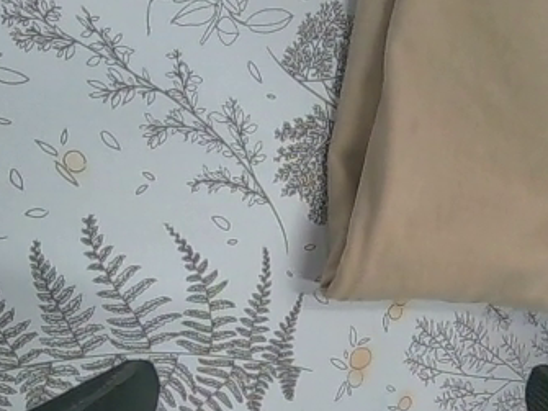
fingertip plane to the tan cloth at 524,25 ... 18.9 cm
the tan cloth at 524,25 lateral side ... right
